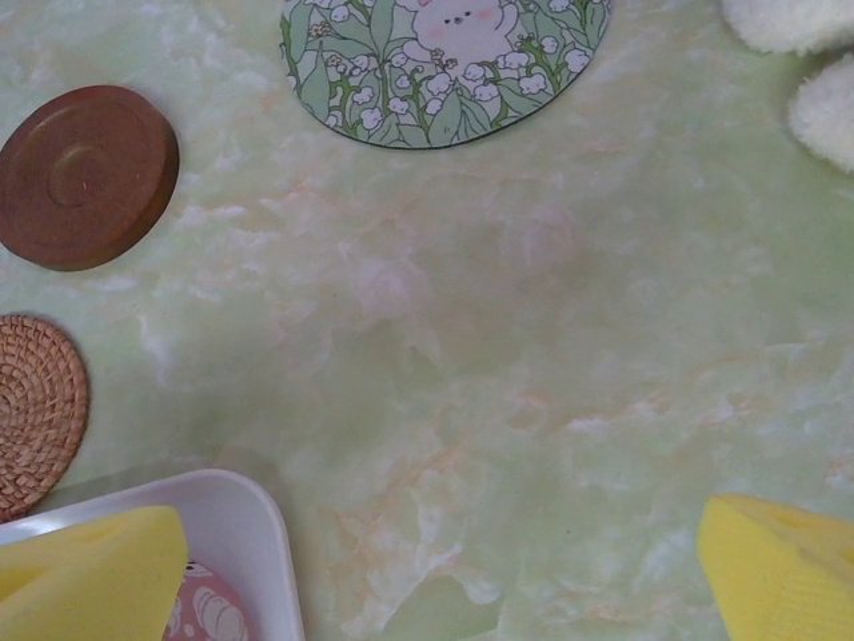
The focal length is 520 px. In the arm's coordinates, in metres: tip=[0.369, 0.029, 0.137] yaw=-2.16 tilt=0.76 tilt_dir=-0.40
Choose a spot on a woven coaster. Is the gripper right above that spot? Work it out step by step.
Woven coaster: pixel (43, 373)
Going straight down, the gripper lands at: (496, 504)
Offset right in the picture ≈ -0.220 m
Offset up in the picture ≈ 0.065 m
Picture right, in the arm's axes = (cos(yaw), sin(yaw)) = (cos(-2.16), sin(-2.16)) = (-0.556, -0.831)
Picture up, in the arm's axes = (-sin(yaw), cos(yaw)) = (0.831, -0.556)
Move = offset right × picture right + offset up × picture up = -0.220 × (-0.556, -0.831) + 0.065 × (0.831, -0.556) = (0.176, 0.147) m
New position = tip + move = (0.369, 0.029) + (0.176, 0.147) = (0.545, 0.176) m
Length of the move = √(0.176² + 0.147²) = 0.229 m
Lined up (within 0.02 m)? 0.229 ≥ 0.02, so no
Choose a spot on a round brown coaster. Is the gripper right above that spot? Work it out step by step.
Round brown coaster: pixel (90, 163)
Going straight down, the gripper lands at: (496, 504)
Offset right in the picture ≈ -0.211 m
Offset up in the picture ≈ 0.181 m
Picture right, in the arm's axes = (cos(yaw), sin(yaw)) = (cos(-2.16), sin(-2.16)) = (-0.556, -0.831)
Picture up, in the arm's axes = (-sin(yaw), cos(yaw)) = (0.831, -0.556)
Move = offset right × picture right + offset up × picture up = -0.211 × (-0.556, -0.831) + 0.181 × (0.831, -0.556) = (0.268, 0.075) m
New position = tip + move = (0.369, 0.029) + (0.268, 0.075) = (0.637, 0.104) m
Length of the move = √(0.268² + 0.075²) = 0.278 m
Lined up (within 0.02 m)? 0.278 ≥ 0.02, so no
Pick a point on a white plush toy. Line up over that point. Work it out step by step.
White plush toy: pixel (802, 27)
Going straight down, the gripper lands at: (496, 504)
Offset right in the picture ≈ 0.142 m
Offset up in the picture ≈ 0.186 m
Picture right, in the arm's axes = (cos(yaw), sin(yaw)) = (cos(-2.16), sin(-2.16)) = (-0.556, -0.831)
Picture up, in the arm's axes = (-sin(yaw), cos(yaw)) = (0.831, -0.556)
Move = offset right × picture right + offset up × picture up = 0.142 × (-0.556, -0.831) + 0.186 × (0.831, -0.556) = (0.076, -0.221) m
New position = tip + move = (0.369, 0.029) + (0.076, -0.221) = (0.445, -0.192) m
Length of the move = √(0.076² + (-0.221)²) = 0.234 m
Lined up to begin with (within 0.02 m)? 0.234 ≥ 0.02, so no
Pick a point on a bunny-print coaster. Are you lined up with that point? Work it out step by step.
Bunny-print coaster: pixel (407, 74)
Going straight down, the gripper lands at: (496, 504)
Offset right in the picture ≈ -0.033 m
Offset up in the picture ≈ 0.214 m
Picture right, in the arm's axes = (cos(yaw), sin(yaw)) = (cos(-2.16), sin(-2.16)) = (-0.556, -0.831)
Picture up, in the arm's axes = (-sin(yaw), cos(yaw)) = (0.831, -0.556)
Move = offset right × picture right + offset up × picture up = -0.033 × (-0.556, -0.831) + 0.214 × (0.831, -0.556) = (0.196, -0.092) m
New position = tip + move = (0.369, 0.029) + (0.196, -0.092) = (0.565, -0.063) m
Length of the move = √(0.196² + (-0.092)²) = 0.217 m
Lined up (within 0.02 m)? 0.217 ≥ 0.02, so no
